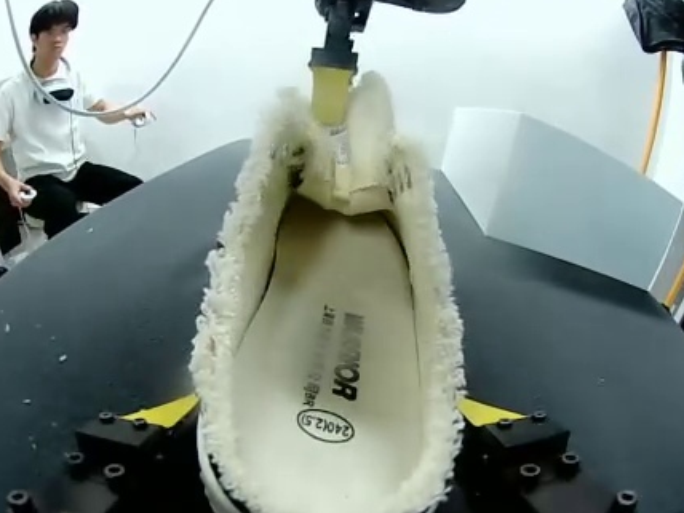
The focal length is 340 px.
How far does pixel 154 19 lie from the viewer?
1.106 meters

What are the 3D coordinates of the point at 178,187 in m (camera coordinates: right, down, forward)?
(-0.175, -0.077, 0.329)

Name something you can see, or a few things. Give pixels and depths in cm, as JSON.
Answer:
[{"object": "insole", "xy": [333, 333], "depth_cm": 12.4}]

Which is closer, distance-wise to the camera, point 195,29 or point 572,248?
point 572,248

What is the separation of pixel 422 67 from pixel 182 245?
51.95 inches

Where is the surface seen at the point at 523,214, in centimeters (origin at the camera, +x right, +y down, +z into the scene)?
(19.6, -4.8, 32.5)

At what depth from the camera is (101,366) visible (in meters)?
0.113

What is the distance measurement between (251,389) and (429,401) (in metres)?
0.052

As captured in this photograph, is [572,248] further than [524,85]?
No

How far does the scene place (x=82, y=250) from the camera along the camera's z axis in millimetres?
191

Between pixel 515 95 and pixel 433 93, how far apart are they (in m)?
0.361

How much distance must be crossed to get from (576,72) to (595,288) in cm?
140.2

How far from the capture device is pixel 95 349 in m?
0.121

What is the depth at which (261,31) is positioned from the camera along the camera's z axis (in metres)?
1.193

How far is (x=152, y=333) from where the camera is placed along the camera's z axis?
140 millimetres

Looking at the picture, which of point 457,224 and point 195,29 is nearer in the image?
point 457,224

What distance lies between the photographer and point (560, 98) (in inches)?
44.58

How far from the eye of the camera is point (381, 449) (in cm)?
8.0
